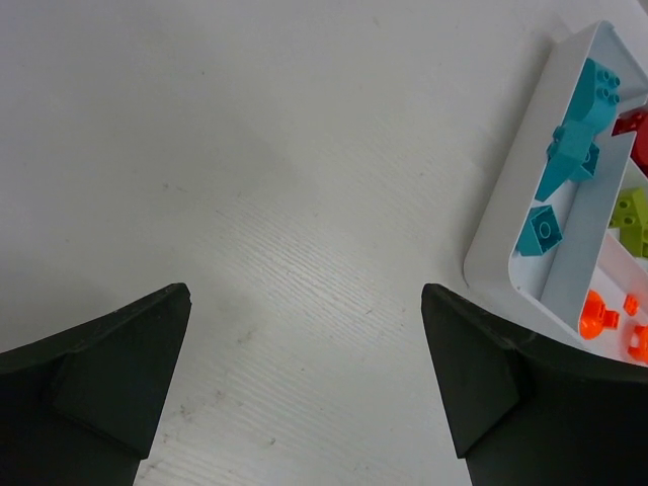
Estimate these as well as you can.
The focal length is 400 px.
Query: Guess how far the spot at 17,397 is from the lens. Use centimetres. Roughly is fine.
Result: Around 7cm.
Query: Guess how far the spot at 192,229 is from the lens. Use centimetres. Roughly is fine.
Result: Around 22cm.
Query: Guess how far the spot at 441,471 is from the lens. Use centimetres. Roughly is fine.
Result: Around 29cm.
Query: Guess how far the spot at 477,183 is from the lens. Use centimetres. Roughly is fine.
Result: Around 32cm.
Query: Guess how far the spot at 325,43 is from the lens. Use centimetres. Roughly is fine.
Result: Around 27cm.
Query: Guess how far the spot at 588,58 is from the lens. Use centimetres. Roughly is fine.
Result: Around 34cm.
